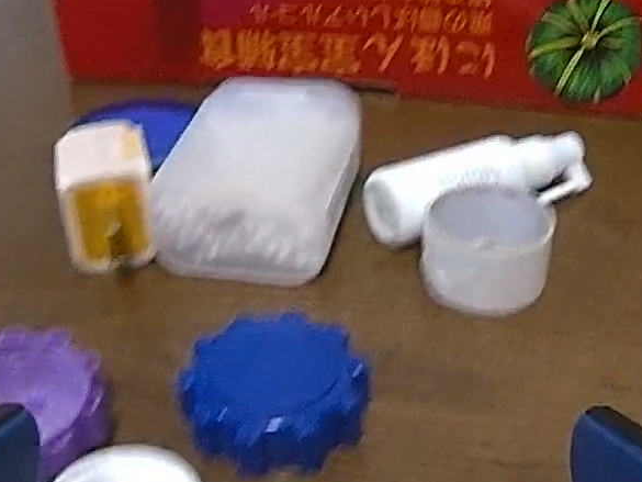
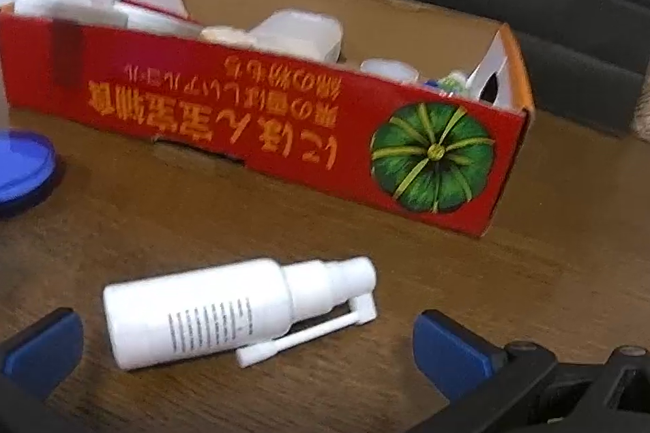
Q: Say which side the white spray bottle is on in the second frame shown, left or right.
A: left
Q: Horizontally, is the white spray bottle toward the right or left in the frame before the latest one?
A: right
